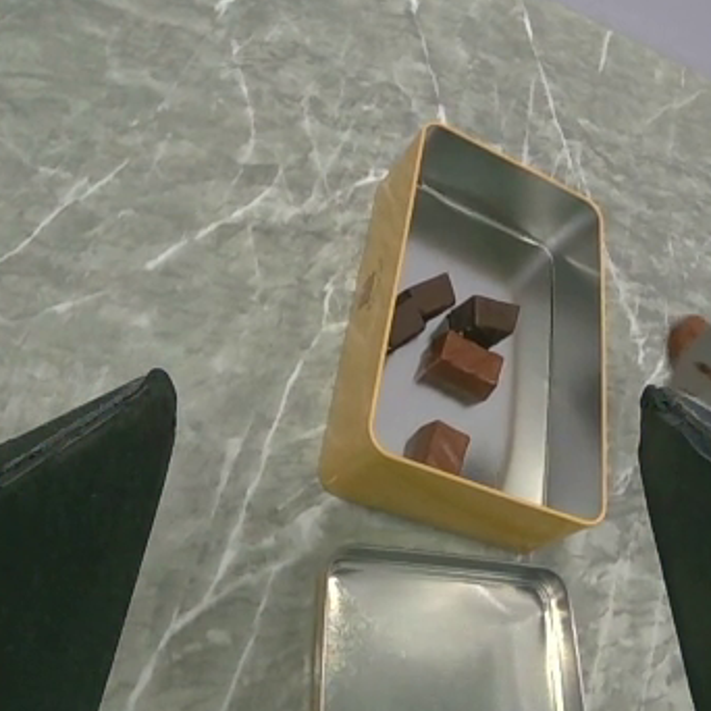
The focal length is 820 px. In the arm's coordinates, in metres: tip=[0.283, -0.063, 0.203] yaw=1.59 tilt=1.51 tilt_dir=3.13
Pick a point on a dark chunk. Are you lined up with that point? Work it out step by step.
Dark chunk: pixel (435, 443)
Going straight down, the gripper lands at: (149, 624)
Gap right in the image ≈ 0.104 m
Gap up in the image ≈ 0.087 m
Image right, in the arm's axes = (cos(yaw), sin(yaw)) = (cos(1.59), sin(1.59)) = (-0.019, 1.000)
Image up, in the arm's axes = (-sin(yaw), cos(yaw)) = (-1.000, -0.019)
Move = gap right × image right + gap up × image up = 0.104 × (-0.019, 1.000) + 0.087 × (-1.000, -0.019) = (-0.089, 0.102) m
Goal = tip + move = (0.283, -0.063) + (-0.089, 0.102) = (0.194, 0.039) m
Length of the move = √((-0.089)² + 0.102²) = 0.135 m
Lined up (within 0.02 m)? 0.135 ≥ 0.02, so no
